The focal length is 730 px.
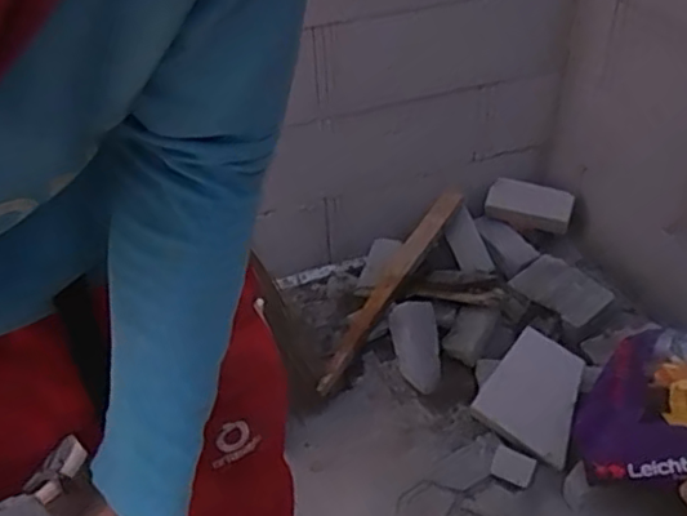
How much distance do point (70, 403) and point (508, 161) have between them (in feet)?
4.183

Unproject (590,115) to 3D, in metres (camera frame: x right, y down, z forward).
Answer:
(0.524, -0.301, 1.524)

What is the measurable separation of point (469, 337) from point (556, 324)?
179 mm

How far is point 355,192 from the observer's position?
1635 millimetres

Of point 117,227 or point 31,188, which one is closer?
point 31,188

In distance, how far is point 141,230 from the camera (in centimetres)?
44.2

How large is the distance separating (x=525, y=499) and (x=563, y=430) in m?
0.140

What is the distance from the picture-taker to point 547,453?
128.4cm

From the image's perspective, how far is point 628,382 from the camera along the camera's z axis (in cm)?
115.6

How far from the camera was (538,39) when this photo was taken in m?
1.493

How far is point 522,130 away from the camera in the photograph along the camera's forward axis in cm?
162.3

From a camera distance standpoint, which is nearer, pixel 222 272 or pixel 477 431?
pixel 222 272

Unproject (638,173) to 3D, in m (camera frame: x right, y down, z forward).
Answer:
(0.603, -0.172, 1.467)

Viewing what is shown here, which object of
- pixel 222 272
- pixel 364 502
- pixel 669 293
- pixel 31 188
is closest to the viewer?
pixel 31 188

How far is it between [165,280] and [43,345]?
14.9cm

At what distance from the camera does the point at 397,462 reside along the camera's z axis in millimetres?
1333

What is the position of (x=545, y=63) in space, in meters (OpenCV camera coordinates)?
(0.433, -0.415, 1.544)

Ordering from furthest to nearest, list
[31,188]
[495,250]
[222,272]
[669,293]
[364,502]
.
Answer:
[495,250], [669,293], [364,502], [222,272], [31,188]

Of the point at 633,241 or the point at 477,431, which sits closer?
the point at 477,431

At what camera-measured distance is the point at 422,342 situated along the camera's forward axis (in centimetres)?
144.0

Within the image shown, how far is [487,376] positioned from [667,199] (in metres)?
0.502

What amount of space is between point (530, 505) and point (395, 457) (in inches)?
9.95

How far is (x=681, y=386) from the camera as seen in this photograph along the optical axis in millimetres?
1117
